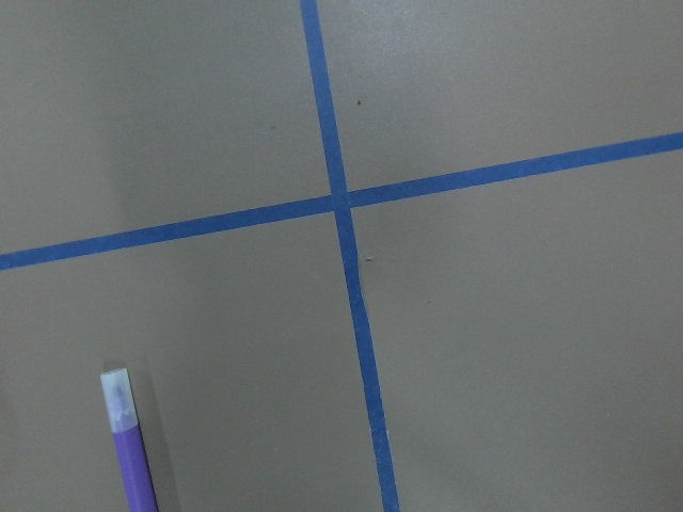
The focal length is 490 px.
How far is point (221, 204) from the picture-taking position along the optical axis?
0.305 m

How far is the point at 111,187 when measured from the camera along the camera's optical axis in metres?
0.307

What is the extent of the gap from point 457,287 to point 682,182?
14.8 cm

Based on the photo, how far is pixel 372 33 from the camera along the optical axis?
0.298 meters

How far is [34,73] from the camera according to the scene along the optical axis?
30.7 cm

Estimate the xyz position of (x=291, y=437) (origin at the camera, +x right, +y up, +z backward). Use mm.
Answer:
(-31, -115, -307)

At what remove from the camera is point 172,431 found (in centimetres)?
31.0

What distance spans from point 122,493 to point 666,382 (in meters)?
0.345

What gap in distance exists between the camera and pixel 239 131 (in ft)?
0.994

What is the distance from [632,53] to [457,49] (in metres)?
0.104

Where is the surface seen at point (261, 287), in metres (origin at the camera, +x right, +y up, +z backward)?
(-0.049, -0.021, -0.305)

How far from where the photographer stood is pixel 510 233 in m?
0.299

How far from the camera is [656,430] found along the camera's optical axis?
299mm

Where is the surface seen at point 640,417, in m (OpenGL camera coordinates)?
(0.182, -0.100, -0.299)

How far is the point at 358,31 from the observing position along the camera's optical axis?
0.299m

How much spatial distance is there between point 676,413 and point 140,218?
1.148 feet

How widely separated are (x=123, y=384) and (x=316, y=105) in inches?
8.23

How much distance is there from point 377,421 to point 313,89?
208mm
